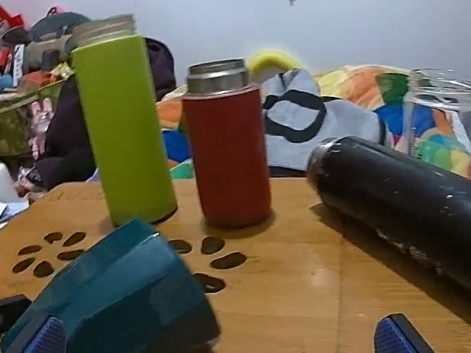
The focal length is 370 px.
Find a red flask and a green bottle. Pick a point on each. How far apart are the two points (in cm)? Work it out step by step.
Red flask: pixel (223, 100), depth ≈ 24.8 cm
Green bottle: pixel (110, 62), depth ≈ 26.1 cm
Offset in the image plane ≈ 9.5 cm
Depth offset = 26.1 − 24.8 = 1.3 cm
Distance = √(offset in the image plane² + depth offset²) = √(9.5² + 1.3²) = 9.6 cm
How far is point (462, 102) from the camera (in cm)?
21.3
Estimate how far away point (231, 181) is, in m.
0.278
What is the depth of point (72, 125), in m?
1.011
